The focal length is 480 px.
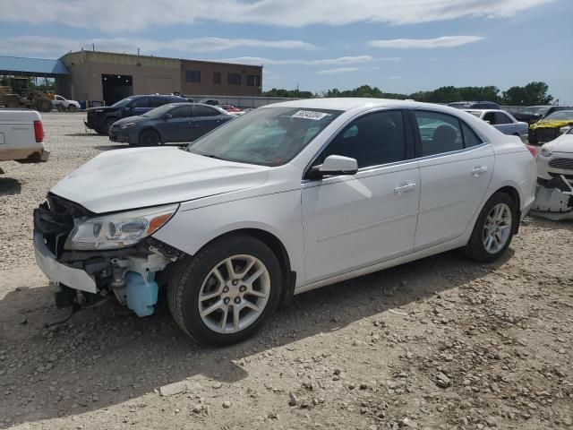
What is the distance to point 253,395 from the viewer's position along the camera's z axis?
2801mm

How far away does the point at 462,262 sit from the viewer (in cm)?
499

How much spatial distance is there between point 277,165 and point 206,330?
1.25 meters

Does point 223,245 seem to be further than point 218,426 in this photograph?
Yes

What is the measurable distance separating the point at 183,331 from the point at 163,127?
479 inches

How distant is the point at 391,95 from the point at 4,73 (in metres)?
44.4

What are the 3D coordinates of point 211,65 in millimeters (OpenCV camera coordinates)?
(-10425, -20787, 66500)

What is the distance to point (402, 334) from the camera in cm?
354

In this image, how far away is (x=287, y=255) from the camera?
335 cm

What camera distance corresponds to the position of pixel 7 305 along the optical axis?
3.82 metres

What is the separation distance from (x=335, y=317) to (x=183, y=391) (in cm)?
139

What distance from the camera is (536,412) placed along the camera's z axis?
2709 millimetres

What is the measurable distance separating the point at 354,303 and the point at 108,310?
1.99m

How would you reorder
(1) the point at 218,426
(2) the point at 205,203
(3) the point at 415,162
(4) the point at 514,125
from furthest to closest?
1. (4) the point at 514,125
2. (3) the point at 415,162
3. (2) the point at 205,203
4. (1) the point at 218,426

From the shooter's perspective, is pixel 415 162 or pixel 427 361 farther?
pixel 415 162

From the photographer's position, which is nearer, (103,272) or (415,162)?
(103,272)

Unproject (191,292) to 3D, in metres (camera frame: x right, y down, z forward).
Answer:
(-0.59, 0.48, 2.97)

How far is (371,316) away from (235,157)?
167cm

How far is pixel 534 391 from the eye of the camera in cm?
289

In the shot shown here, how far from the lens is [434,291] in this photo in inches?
169

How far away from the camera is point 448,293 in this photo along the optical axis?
427 centimetres

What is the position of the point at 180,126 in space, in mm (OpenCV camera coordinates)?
(-3299, -2742, 14828)

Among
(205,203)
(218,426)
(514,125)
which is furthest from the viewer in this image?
(514,125)
